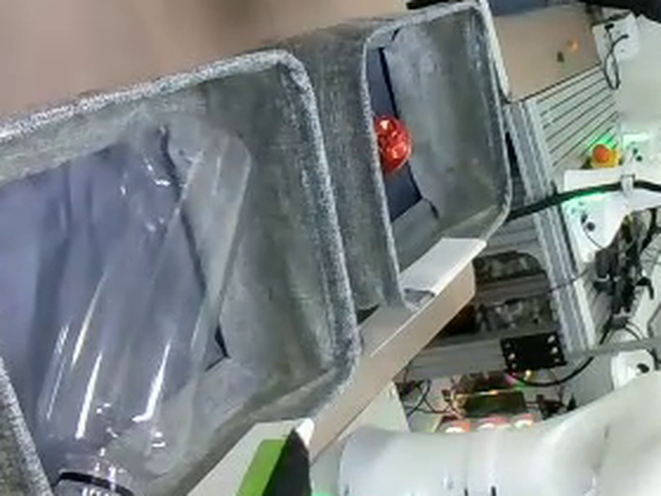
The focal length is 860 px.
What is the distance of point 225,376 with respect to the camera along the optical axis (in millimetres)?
580

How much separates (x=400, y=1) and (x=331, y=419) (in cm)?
48.6

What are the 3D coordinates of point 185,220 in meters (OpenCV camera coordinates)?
(-0.099, -0.018, 0.576)

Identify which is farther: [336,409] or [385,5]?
[385,5]

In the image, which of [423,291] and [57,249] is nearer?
[57,249]

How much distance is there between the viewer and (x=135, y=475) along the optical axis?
0.488m

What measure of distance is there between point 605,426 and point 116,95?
24.53 inches

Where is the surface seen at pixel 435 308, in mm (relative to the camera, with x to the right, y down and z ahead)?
(109, 63, 893)

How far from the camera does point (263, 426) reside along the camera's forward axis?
533 millimetres

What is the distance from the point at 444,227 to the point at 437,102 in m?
0.129

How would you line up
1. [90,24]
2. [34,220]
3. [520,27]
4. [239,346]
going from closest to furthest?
[34,220] → [90,24] → [239,346] → [520,27]

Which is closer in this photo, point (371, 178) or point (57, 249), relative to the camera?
point (57, 249)

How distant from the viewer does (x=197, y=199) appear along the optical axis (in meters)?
0.578

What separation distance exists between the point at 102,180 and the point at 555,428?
21.37 inches

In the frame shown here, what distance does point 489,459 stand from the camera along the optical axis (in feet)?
2.799

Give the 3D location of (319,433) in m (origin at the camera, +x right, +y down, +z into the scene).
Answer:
(-0.011, 0.147, 0.673)

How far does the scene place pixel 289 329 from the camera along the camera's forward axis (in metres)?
0.594

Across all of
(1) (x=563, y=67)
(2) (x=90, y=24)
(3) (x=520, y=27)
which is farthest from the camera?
(1) (x=563, y=67)

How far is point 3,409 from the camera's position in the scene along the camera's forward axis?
1.068 feet

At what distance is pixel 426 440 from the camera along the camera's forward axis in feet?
2.996

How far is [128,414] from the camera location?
0.506m

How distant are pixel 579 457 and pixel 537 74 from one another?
1263 millimetres

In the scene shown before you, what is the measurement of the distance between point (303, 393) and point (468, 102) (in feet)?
1.350
